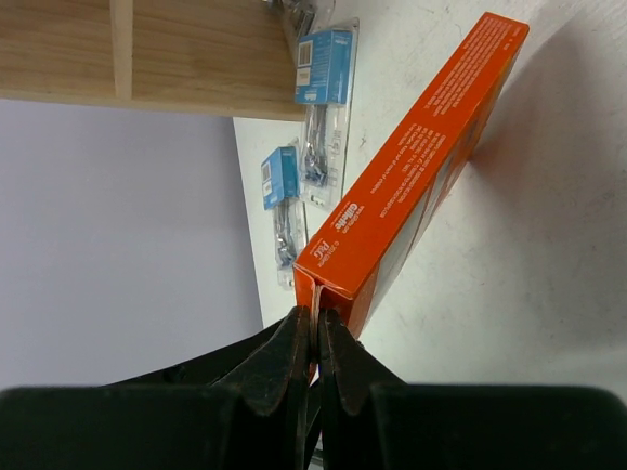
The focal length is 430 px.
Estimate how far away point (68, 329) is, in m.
0.650
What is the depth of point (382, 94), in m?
0.379
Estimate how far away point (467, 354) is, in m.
0.303
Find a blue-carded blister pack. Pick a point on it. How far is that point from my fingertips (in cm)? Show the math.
Where the fingertips would meet: pixel (307, 312), depth ~ 14.9 cm
Blue-carded blister pack: pixel (324, 53), depth ~ 42.8 cm
Forward = object depth - fingertip depth = 42.8 - 14.9 = 27.9 cm
Right of the fingertips ~ 1.1 cm
Down from the fingertips ~ -22.5 cm
Total distance = sqrt(forward**2 + right**2 + down**2) = sqrt(27.9**2 + 1.1**2 + (-22.5)**2) = 35.9 cm
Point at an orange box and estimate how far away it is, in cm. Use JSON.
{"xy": [348, 265], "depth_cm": 14.2}
